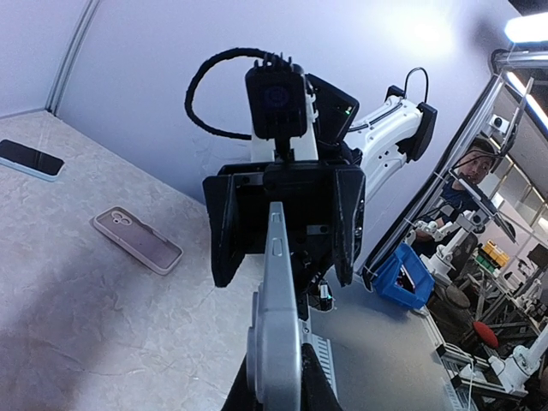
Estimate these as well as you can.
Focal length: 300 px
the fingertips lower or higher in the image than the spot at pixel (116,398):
higher
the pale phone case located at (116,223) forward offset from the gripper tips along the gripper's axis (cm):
33.6
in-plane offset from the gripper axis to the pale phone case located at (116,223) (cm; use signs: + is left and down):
[+26.2, +13.9]
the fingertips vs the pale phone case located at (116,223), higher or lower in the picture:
lower
